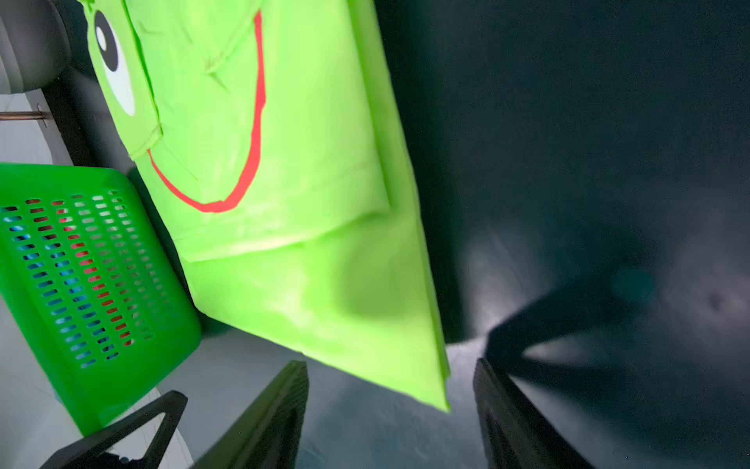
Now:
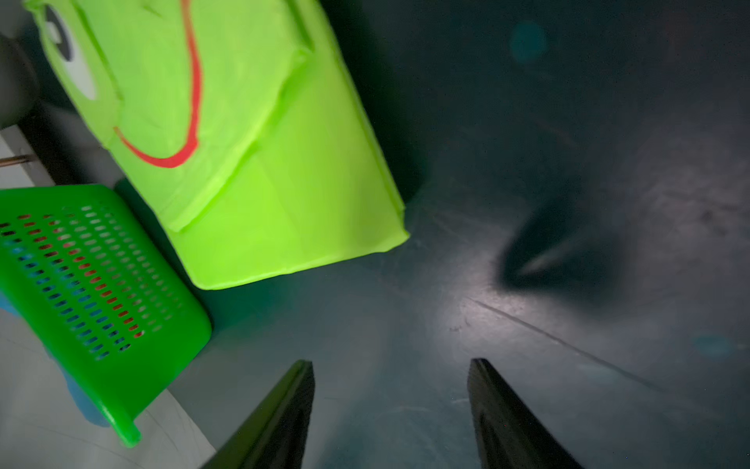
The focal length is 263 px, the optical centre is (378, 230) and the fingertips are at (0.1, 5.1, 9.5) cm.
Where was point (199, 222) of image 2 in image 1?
[215, 264]
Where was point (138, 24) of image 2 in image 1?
[200, 86]
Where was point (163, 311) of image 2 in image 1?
[158, 320]
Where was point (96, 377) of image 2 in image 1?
[76, 387]
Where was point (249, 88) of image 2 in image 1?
[310, 204]
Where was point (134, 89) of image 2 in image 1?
[177, 133]
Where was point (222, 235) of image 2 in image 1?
[237, 286]
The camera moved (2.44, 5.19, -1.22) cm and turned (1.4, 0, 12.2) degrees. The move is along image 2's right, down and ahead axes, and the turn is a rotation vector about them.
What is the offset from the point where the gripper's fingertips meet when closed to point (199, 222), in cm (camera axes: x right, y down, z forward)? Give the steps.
In image 1: (215, 264)
Lens distortion: small
Corrected for the turn = (215, 264) rotated by (-1.4, 0, -12.2) degrees = (226, 304)
Shift in y = 304 − 222 = 82 px
Pixels from centre = 304 − 230 = 74 px
Depth = (focal length × move down − pixels from centre × move ahead) ÷ shift = (263 × 5.19 − 74 × (-1.22)) ÷ 82 = (1364.97 − (-90.28)) ÷ 82 = 1455.25 ÷ 82 = 17.7 cm
Right of the camera = (x − centre x) × depth ÷ focal length = (199 − 378) × 17.7 ÷ 263 = -12.0 cm
Down from the camera = (y − centre y) × depth ÷ focal length = (222 − 230) × 17.7 ÷ 263 = -0.5 cm
From the fingertips = (right, down, depth) − fingertips = (-12.0, -0.5, 17.7) − (0.1, 5.1, 9.5) = (-12.1, -5.6, 8.2) cm
Between the fingers? no
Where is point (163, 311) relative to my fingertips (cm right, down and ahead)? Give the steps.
In image 1: (158, 320)
Lens distortion: small
Corrected for the turn = (158, 320) rotated by (-1.4, 0, -12.2) degrees = (181, 372)
Shift in y = 372 − 311 = 61 px
Pixels from centre = 372 − 230 = 142 px
Depth = (focal length × move down − pixels from centre × move ahead) ÷ shift = (263 × 5.19 − 142 × (-1.22)) ÷ 61 = (1364.97 − (-173.24)) ÷ 61 = 1538.21 ÷ 61 = 25.2 cm
Right of the camera ≈ -20.7 cm
Down from the camera ≈ 7.2 cm
From the fingertips = (right, down, depth) − fingertips = (-20.7, 7.2, 25.2) − (0.1, 5.1, 9.5) = (-20.8, 2.1, 15.7) cm
Between the fingers? no
